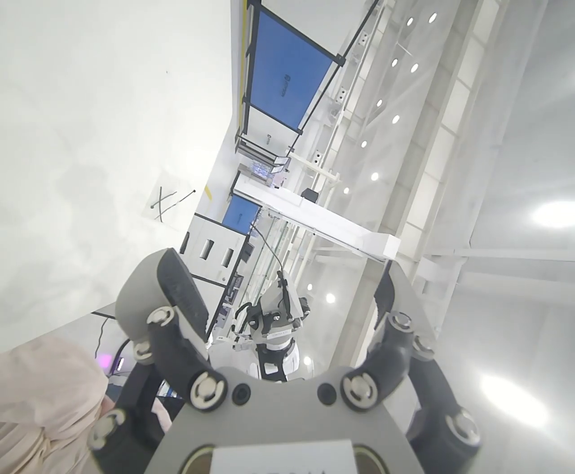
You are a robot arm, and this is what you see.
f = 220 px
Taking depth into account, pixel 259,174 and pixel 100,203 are 12.2 ft apart.
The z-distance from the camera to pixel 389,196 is 13.1 ft.
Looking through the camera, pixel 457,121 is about 11.3 ft away.
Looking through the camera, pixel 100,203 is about 0.8 ft away.
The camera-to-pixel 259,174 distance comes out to 12.2 ft.
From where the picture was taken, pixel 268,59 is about 7.0 ft away.
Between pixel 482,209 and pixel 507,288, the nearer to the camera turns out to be pixel 507,288.
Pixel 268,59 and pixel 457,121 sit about 11.3 ft from each other.
